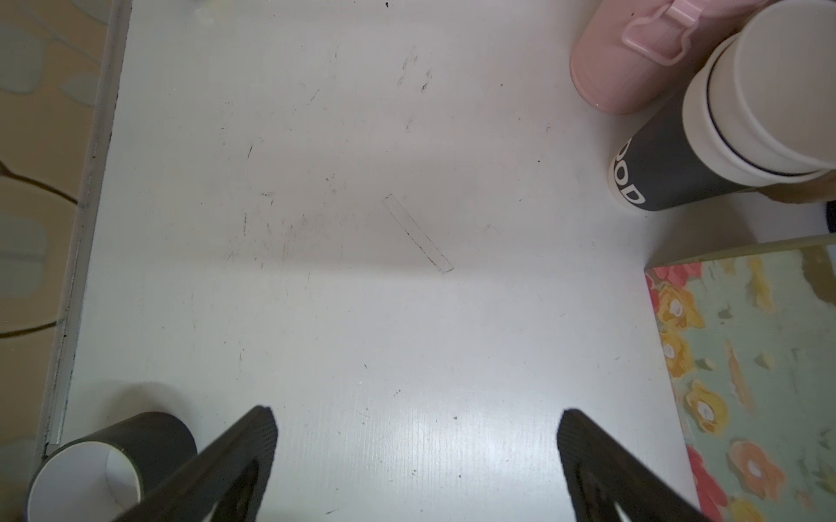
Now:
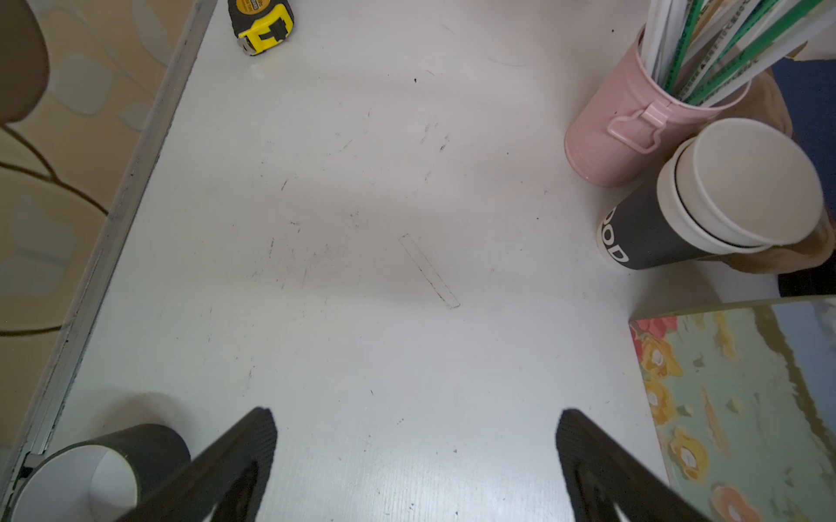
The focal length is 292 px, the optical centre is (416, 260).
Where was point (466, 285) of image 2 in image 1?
[459, 245]
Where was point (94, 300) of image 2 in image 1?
[75, 296]
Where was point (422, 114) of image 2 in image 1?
[398, 47]
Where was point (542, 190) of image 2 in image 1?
[543, 126]
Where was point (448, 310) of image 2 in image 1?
[441, 274]
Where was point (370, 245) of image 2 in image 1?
[351, 211]
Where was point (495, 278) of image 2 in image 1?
[491, 235]
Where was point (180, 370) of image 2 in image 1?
[171, 358]
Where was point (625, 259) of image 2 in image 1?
[640, 200]
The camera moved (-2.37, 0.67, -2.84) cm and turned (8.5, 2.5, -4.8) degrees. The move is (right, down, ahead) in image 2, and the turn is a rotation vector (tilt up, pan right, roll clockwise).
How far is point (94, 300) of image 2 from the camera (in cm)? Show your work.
Match in image 1: (75, 296)
Lens distortion: small
Corrected for the turn = (75, 296) rotated by (-8.5, -2.5, 4.8) degrees = (31, 312)
Shift in x = 31 − 94 = -63 px
Pixels from centre = 31 − 416 = -385 px
Depth = (focal length × move right − pixels from centre × move ahead) ÷ shift = (292 × (-2.37) − (-385) × (-2.84)) ÷ (-63) = (-692.04 − 1093.4) ÷ (-63) = -1785.44 ÷ (-63) = 28.3 cm
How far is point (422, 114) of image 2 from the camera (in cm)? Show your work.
Match in image 1: (398, 47)
Lens distortion: small, but non-square pixels can throw off triangulation
Depth by eye ≈ 35.0 cm
